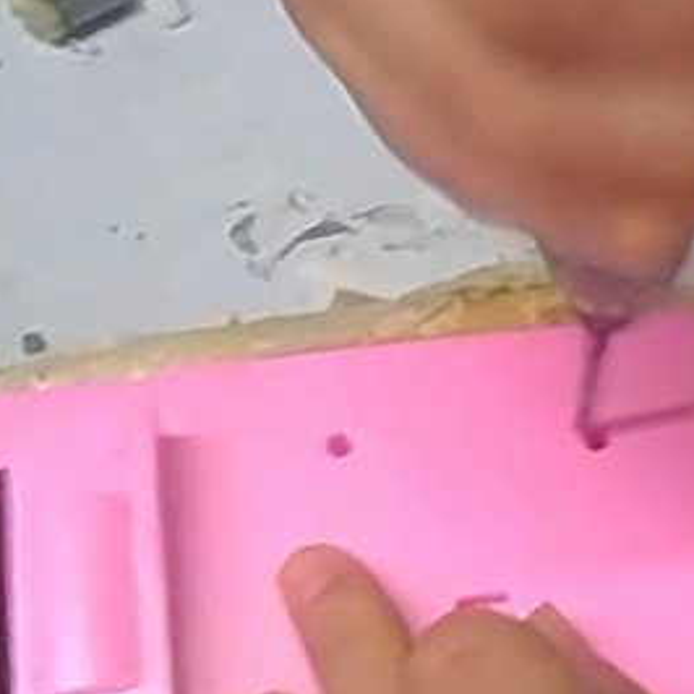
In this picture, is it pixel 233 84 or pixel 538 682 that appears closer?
pixel 538 682

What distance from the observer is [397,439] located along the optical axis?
25.9cm

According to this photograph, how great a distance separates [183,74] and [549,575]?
172 millimetres

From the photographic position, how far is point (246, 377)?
0.880 ft

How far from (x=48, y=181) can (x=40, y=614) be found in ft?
0.483

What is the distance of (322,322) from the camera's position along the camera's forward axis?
292mm

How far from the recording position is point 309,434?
0.852 ft

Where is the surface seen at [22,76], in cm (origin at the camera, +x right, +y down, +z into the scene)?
(-7.8, -6.5, 36.6)

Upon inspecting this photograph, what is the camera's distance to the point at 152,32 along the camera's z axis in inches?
14.47

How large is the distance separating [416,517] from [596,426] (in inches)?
1.40

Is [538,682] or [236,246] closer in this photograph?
[538,682]

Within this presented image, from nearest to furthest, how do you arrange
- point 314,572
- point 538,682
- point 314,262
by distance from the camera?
point 538,682 < point 314,572 < point 314,262

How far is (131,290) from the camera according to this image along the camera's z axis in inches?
13.32

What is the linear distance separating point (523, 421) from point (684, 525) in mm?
33

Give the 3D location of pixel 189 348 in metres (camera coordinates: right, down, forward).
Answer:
(-0.031, 0.000, 0.289)

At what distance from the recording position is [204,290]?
1.108 feet

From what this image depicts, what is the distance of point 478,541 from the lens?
0.819 feet

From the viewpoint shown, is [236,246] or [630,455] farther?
[236,246]

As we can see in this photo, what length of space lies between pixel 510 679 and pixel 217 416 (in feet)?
0.298

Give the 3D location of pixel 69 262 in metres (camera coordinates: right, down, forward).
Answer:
(-0.063, -0.019, 0.342)

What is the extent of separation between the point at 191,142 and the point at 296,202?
0.099 ft

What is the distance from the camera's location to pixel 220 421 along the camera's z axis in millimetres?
261

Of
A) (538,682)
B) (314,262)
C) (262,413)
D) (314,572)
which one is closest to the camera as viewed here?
(538,682)
